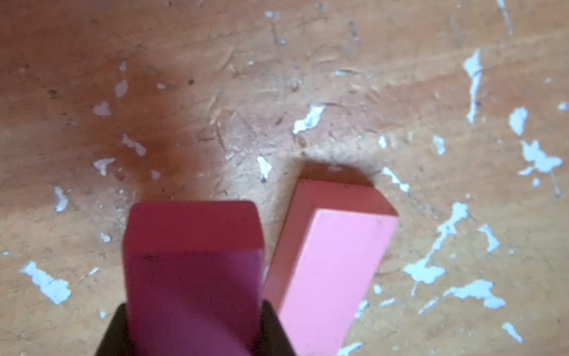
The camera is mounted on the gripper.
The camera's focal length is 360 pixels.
What's the depth of pixel [449, 144] in this frame?
Options: 13.6cm | 27.6cm | 6.7cm | 3.3cm
13.6cm
Quick one: depth of pixel [174, 290]?
Options: 3.7cm | 31.3cm | 7.5cm | 15.3cm
7.5cm
Please determine whether pixel [106, 121] is closer to the camera than pixel [51, 351].
Options: No | Yes
Yes
